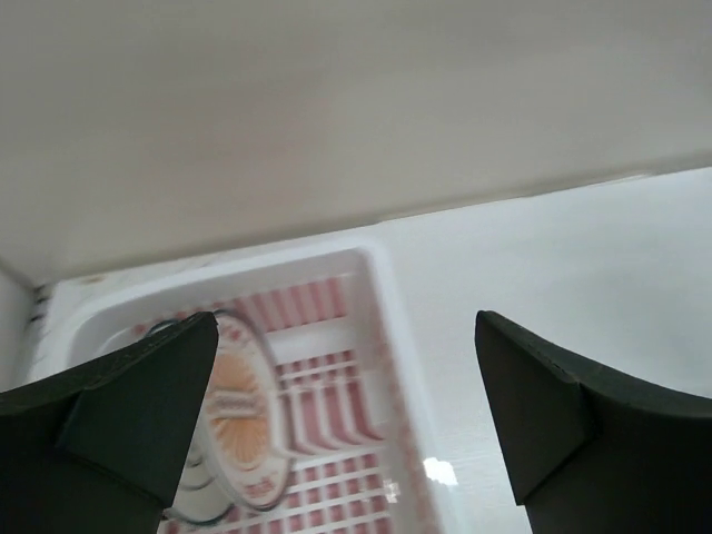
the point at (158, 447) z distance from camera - 11 cm
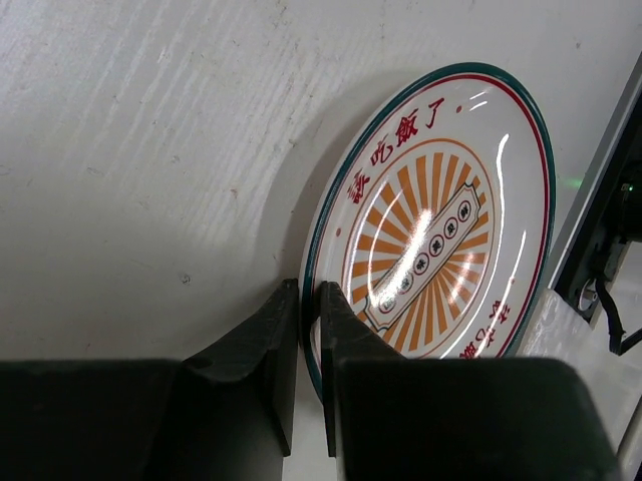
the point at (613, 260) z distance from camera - 33 cm
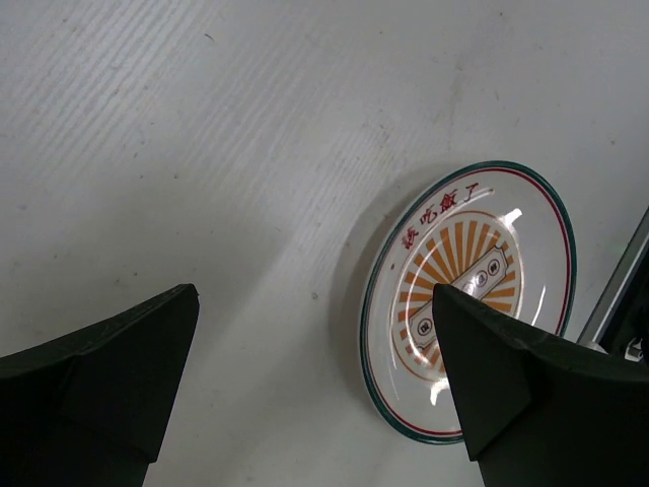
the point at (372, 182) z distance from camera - 21 cm
